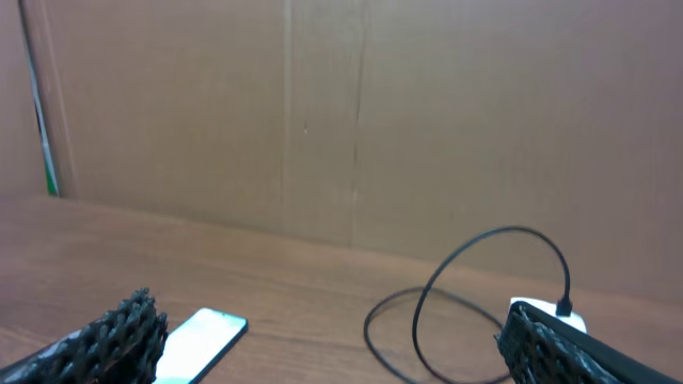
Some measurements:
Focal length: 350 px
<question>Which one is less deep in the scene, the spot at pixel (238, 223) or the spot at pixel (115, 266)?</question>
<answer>the spot at pixel (115, 266)</answer>
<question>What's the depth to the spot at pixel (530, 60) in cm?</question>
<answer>51.0 cm</answer>
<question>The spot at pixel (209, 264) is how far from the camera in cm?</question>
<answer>59.1 cm</answer>
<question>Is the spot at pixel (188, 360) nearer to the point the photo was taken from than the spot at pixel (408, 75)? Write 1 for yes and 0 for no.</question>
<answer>1</answer>
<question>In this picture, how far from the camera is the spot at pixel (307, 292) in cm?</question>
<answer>52.0 cm</answer>
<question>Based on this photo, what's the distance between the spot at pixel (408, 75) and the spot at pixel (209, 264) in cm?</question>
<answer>46.0 cm</answer>
